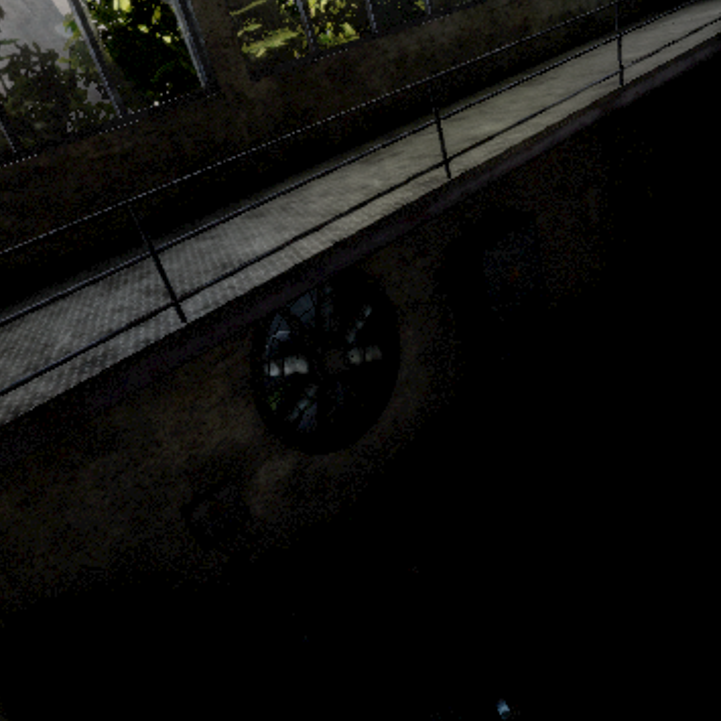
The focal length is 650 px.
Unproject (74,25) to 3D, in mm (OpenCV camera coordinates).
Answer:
(-5300, -6121, 12756)

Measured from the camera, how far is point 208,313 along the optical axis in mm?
3624

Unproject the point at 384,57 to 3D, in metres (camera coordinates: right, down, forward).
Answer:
(0.27, -3.28, 7.49)

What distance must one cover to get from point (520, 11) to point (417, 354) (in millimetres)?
4678

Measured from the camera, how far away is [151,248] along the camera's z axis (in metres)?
3.39

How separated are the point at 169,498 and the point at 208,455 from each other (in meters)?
0.57

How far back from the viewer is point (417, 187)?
486 centimetres

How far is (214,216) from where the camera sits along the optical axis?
611 cm

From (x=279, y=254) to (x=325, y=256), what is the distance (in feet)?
1.14

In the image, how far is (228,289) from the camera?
391 cm

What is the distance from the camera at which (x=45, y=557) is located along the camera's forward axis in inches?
222

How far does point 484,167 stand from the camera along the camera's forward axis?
502 cm

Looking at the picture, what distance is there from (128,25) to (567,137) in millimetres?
9372

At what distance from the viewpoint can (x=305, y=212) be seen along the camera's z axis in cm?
518

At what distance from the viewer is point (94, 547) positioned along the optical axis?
593cm

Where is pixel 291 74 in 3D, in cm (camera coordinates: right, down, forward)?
(-68, -278, 671)
